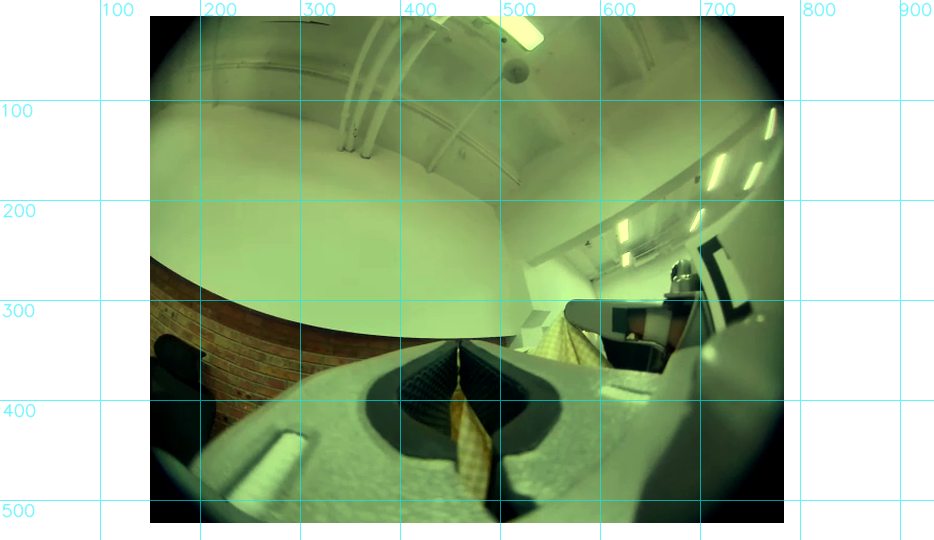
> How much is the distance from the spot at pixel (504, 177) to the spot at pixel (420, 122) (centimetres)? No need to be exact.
113 cm
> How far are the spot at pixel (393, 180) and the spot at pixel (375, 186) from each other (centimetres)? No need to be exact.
20 cm
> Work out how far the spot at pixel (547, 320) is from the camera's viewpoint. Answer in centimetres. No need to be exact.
196 cm
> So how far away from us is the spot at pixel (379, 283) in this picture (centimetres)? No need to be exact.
82 cm
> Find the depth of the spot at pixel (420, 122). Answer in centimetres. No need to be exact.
110 cm
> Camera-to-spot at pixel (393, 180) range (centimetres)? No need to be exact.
116 cm
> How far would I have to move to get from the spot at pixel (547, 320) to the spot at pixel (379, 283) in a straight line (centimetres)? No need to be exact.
204 cm
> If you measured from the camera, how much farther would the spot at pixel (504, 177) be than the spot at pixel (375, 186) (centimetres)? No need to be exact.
74 cm
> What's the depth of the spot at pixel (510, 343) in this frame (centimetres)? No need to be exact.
144 cm
